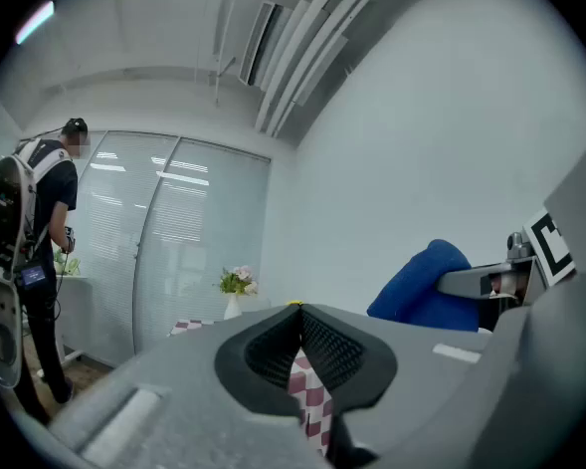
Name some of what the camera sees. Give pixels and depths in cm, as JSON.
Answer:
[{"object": "cloth", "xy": [429, 283], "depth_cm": 13.8}]

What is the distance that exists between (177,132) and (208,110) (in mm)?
540

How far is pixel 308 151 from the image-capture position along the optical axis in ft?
4.688

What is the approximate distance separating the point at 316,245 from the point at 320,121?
125.3 centimetres

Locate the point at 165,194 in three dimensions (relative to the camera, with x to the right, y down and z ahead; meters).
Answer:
(-1.176, -0.361, 1.130)

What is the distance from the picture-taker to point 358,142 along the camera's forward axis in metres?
0.773

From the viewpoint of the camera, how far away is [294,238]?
4.438 feet

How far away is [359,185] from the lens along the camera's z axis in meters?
0.738

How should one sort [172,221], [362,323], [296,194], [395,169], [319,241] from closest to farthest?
[362,323], [395,169], [319,241], [172,221], [296,194]

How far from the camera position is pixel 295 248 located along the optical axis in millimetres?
1303

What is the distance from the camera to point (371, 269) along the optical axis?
59.7cm

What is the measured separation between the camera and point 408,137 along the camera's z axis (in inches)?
18.86

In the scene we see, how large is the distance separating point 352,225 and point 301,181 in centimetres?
88.7

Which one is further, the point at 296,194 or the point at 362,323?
the point at 296,194

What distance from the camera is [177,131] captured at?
123.2cm

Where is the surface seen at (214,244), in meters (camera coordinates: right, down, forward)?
(-0.698, 0.090, 1.254)

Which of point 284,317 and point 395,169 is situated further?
point 395,169

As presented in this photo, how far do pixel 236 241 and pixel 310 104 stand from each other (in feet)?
7.619
